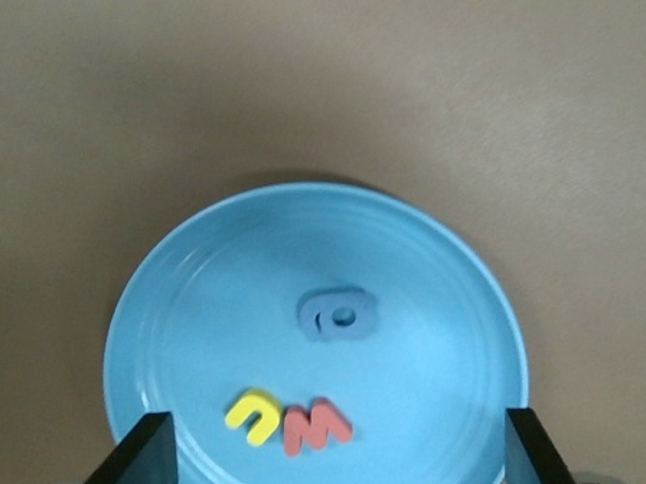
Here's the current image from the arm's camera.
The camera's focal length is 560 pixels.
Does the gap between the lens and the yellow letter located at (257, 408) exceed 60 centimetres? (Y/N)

N

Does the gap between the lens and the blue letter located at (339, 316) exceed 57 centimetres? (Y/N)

N

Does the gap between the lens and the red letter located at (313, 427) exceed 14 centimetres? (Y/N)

Y

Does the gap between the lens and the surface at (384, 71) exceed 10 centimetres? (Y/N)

Y

